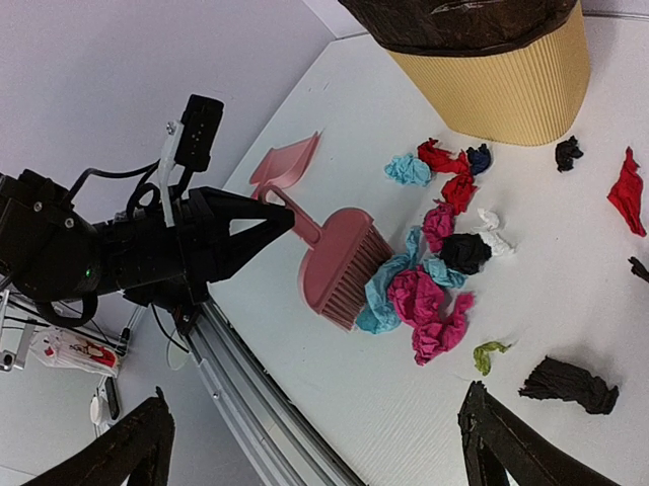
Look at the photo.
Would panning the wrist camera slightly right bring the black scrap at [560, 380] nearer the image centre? yes
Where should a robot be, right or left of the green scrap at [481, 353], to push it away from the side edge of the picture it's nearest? right
